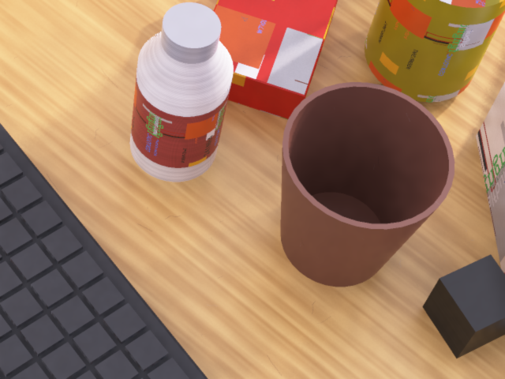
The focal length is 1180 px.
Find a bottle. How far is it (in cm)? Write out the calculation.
Position in the image: (181, 95)
Edges: (135, 86), (227, 97)
Size in pixels = √((227 - 135)² + (97 - 86)²) = 93 px
Real size ≈ 5.0 cm
Distance = focal length · real size / size in pixels = 1180 · 5.0 / 93 = 63.4 cm
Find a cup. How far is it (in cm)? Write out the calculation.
Position in the image: (358, 178)
Edges: (365, 280), (369, 83)
Size in pixels = √((369 - 365)² + (280 - 83)²) = 197 px
Real size ≈ 11.1 cm
Distance = focal length · real size / size in pixels = 1180 · 11.1 / 197 = 66.5 cm
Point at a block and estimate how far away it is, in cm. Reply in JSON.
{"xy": [469, 305], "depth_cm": 62.6}
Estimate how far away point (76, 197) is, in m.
0.667
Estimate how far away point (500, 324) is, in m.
0.632
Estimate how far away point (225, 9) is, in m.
0.718
